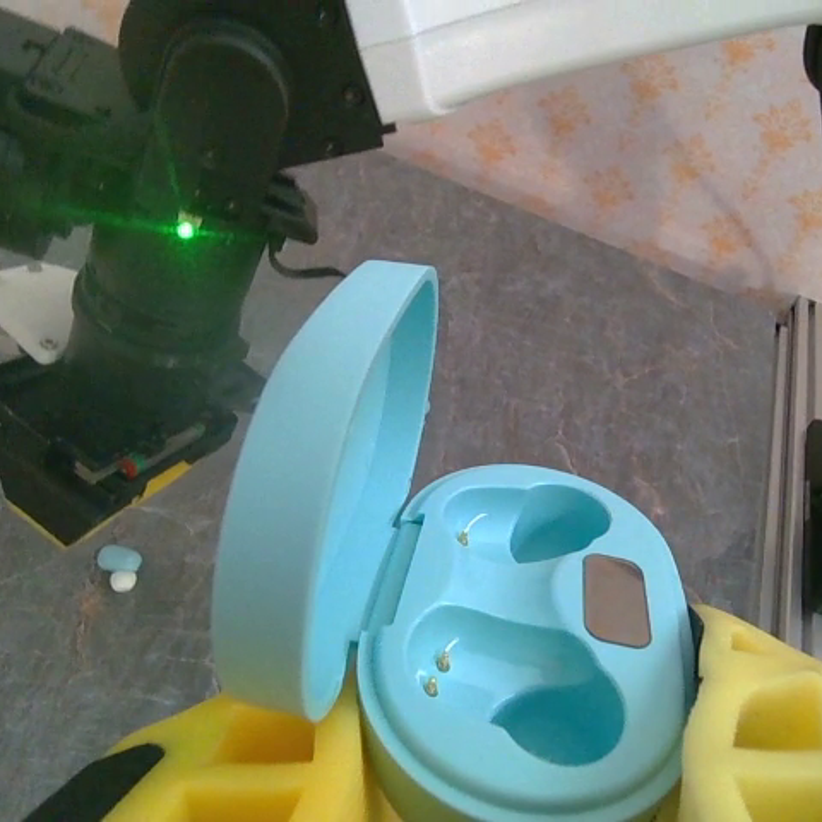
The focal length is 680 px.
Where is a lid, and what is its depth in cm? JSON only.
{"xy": [321, 487], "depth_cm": 5.1}
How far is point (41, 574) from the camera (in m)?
0.357
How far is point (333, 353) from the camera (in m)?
0.061
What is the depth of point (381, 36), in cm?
18.8
